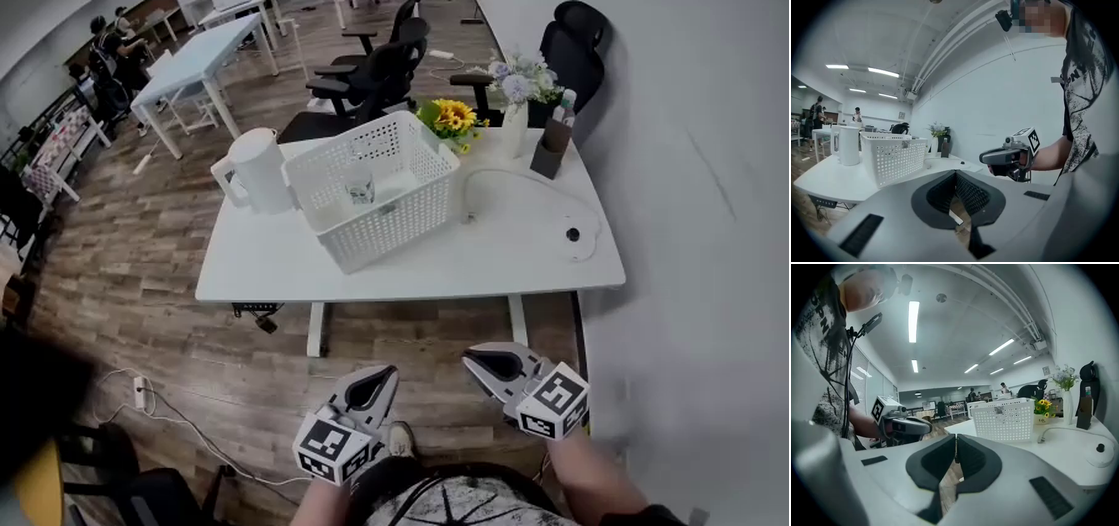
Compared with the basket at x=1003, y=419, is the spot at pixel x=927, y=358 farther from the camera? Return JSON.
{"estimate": true}

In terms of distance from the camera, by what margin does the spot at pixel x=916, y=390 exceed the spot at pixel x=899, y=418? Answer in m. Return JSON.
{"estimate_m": 4.47}

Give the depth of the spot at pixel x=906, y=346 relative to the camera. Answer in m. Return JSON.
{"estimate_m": 2.67}

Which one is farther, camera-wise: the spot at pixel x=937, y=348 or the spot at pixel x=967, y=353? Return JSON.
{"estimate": "spot at pixel x=967, y=353"}

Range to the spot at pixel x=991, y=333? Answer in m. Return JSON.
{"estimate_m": 2.63}

